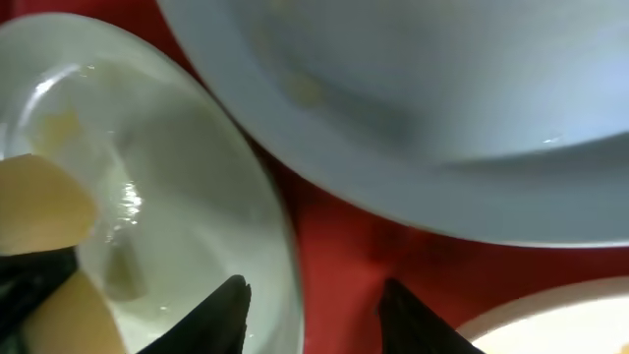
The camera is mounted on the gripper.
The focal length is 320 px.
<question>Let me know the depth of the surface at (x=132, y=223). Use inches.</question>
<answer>I'd estimate 5.3 inches.</answer>
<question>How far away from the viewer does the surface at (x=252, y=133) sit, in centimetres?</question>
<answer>Close to 9.6 centimetres.</answer>
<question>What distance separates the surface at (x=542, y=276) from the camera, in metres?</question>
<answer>Looks like 0.094 metres.</answer>
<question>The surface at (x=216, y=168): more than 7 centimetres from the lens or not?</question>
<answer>yes</answer>
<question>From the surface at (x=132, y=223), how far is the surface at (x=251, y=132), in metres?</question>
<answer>0.078 metres or so.</answer>
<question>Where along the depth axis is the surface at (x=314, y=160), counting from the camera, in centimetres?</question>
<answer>The camera is 9.5 centimetres from the surface at (x=314, y=160).</answer>
